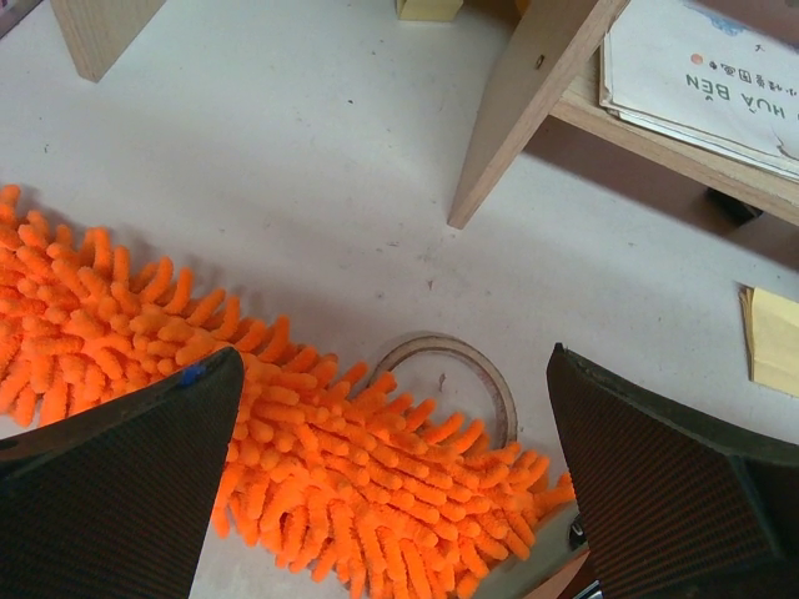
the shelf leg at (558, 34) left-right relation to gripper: right
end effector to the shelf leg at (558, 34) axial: 0.161 m
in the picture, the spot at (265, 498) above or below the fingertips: below
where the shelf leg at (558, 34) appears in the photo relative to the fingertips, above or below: above
